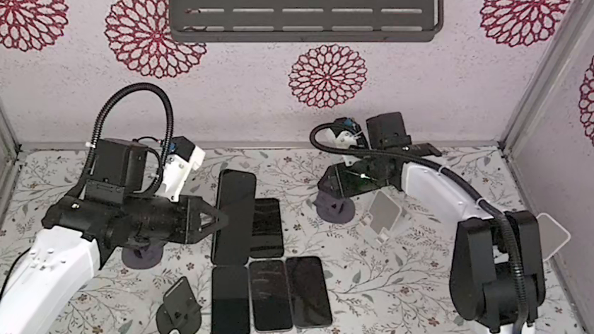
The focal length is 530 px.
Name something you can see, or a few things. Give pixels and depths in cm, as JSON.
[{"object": "phone on rear round stand", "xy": [307, 278], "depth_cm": 101.4}, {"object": "phone on rear right stand", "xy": [267, 279], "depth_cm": 100.7}, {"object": "phone on dark stand", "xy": [230, 281], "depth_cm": 99.7}, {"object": "phone on white stand", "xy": [262, 215], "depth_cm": 110.3}, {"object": "purple round phone stand", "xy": [141, 257], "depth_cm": 100.9}, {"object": "dark grey round stand", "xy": [181, 311], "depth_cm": 91.2}]
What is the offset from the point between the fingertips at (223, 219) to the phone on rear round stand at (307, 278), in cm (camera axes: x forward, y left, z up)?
21.6, -15.5, -12.3
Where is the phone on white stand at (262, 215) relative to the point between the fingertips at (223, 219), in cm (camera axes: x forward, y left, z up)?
30.6, -7.3, -0.5
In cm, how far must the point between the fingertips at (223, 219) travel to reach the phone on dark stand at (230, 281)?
23.6
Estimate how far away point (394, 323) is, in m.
0.95
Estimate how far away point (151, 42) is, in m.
1.08
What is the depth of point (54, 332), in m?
0.94
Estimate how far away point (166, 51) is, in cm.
109.6
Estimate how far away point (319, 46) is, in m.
1.10
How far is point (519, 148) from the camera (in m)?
1.26
